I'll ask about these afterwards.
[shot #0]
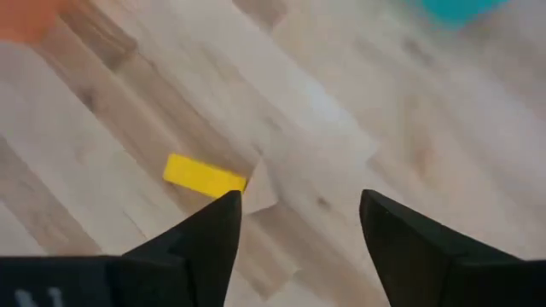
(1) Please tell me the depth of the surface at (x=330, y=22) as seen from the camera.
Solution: 9.3in
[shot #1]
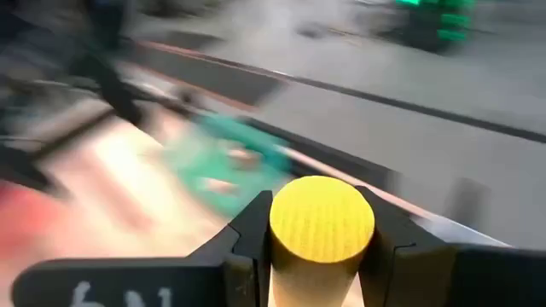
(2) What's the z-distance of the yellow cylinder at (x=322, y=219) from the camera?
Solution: 3.1in
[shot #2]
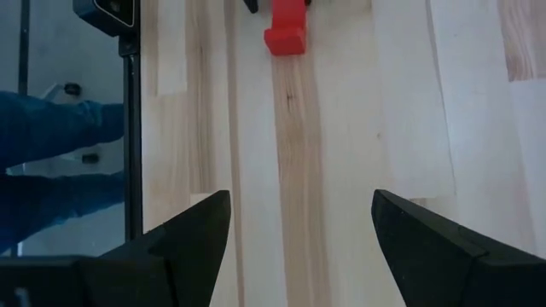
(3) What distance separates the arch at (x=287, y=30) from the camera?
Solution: 8.6in
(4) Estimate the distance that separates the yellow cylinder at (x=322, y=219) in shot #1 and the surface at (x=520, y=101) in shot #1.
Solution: 85.7in
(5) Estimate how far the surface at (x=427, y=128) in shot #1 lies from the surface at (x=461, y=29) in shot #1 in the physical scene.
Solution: 39.9in
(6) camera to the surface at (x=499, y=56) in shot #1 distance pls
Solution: 76.9in
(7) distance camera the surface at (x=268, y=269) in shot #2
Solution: 9.2in
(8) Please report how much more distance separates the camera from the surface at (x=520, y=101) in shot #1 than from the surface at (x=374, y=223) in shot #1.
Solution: 62.0in
